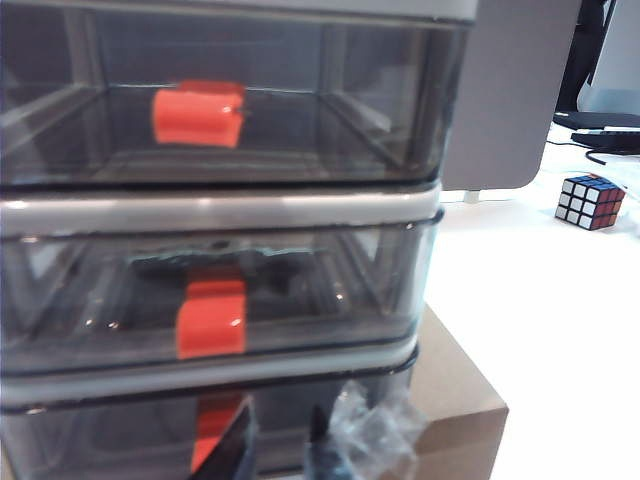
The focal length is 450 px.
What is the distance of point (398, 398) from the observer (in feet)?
0.569

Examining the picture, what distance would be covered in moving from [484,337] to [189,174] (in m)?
0.359

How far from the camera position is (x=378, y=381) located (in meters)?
0.163

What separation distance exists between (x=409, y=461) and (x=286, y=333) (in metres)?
0.093

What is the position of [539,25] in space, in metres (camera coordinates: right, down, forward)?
(0.281, -0.288, 0.608)

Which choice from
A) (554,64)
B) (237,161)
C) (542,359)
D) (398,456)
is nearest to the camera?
(237,161)

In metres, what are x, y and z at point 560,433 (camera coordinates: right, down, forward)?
(0.160, 0.133, 0.314)

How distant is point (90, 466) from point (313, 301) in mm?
89

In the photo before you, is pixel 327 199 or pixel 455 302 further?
pixel 455 302

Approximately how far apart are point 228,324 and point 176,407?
0.152 ft

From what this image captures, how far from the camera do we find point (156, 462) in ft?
0.496

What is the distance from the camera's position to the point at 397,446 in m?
0.184

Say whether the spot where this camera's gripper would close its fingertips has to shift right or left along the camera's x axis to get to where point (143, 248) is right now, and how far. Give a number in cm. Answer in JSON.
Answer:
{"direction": "left", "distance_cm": 4.1}

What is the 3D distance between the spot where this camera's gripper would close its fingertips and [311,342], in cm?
5.4

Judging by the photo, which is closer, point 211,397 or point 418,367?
point 211,397

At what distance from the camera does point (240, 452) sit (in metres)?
0.081

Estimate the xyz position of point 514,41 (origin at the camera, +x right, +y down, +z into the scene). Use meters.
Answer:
(0.248, -0.266, 0.608)

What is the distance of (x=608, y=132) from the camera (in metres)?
1.059

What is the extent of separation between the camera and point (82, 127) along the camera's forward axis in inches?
4.35

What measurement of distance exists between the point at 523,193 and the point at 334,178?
2.631 ft

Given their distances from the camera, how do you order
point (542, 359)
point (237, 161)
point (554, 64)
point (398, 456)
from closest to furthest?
point (237, 161)
point (398, 456)
point (542, 359)
point (554, 64)

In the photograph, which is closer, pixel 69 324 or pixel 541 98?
pixel 69 324

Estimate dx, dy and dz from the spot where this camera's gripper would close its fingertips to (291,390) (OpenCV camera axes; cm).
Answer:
(-0.3, 1.3, 5.9)

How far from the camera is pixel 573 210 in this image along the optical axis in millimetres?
675

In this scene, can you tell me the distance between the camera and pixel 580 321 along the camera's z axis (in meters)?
0.450

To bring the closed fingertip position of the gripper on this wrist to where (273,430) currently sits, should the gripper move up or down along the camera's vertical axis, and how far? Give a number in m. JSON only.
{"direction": "down", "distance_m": 0.028}

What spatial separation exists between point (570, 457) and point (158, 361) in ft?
0.923
